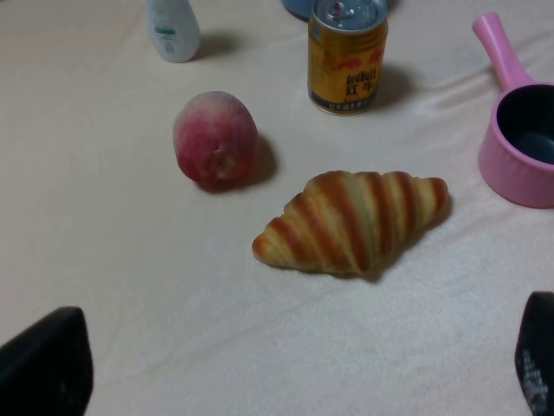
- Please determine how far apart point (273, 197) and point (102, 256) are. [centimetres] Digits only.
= 14.1
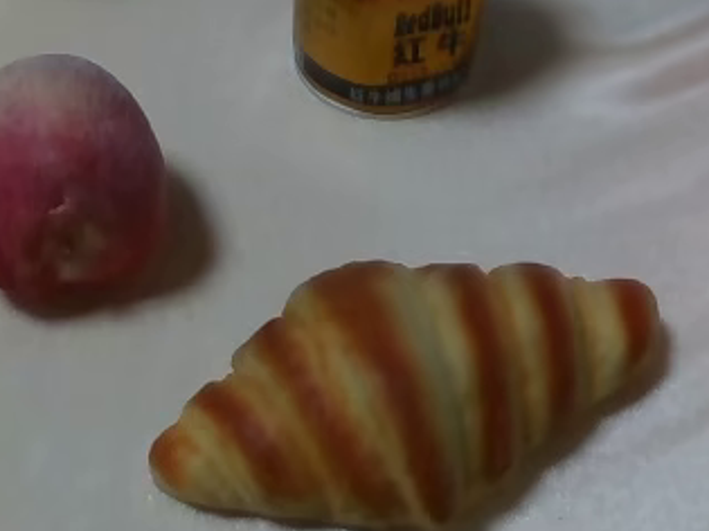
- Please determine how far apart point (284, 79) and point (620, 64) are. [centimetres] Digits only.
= 11.8
